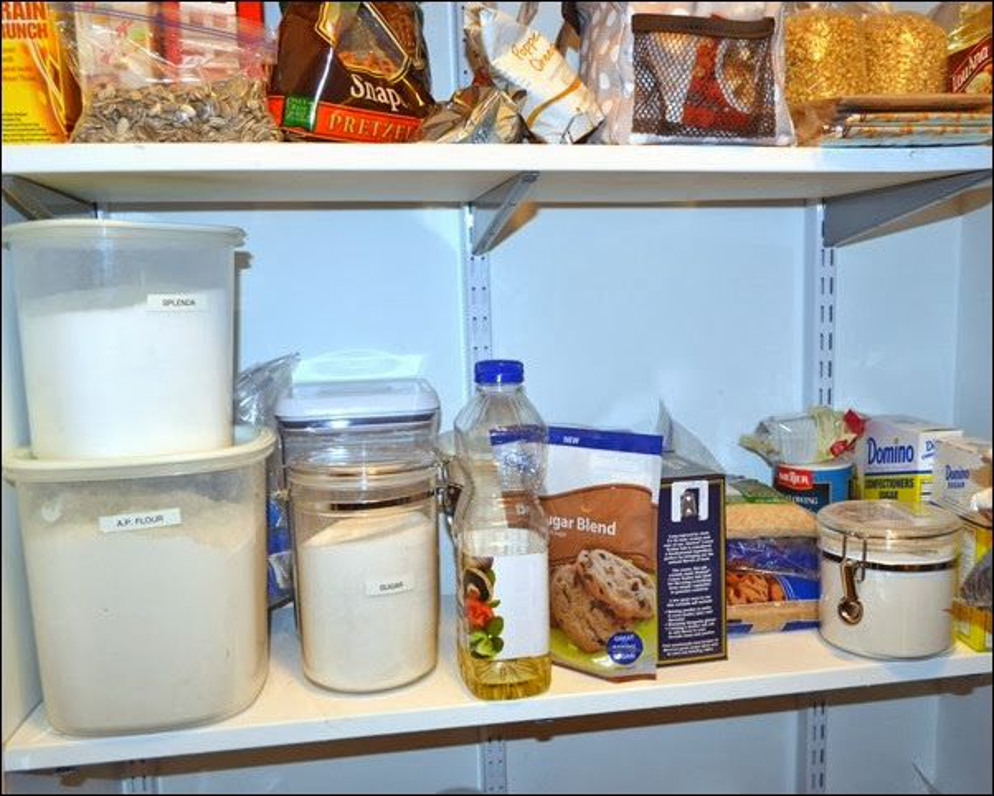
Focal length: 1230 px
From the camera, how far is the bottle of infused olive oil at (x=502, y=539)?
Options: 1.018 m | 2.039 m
1.018 m
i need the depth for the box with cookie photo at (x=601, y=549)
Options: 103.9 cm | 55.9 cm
103.9 cm
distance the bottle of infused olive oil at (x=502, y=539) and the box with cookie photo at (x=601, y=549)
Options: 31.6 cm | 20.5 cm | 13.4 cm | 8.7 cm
8.7 cm
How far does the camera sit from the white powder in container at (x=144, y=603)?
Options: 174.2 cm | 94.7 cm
94.7 cm
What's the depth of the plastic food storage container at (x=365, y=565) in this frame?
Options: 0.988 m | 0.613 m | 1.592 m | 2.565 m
0.988 m
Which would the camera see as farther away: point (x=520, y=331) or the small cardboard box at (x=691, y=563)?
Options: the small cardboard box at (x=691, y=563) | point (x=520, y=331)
point (x=520, y=331)
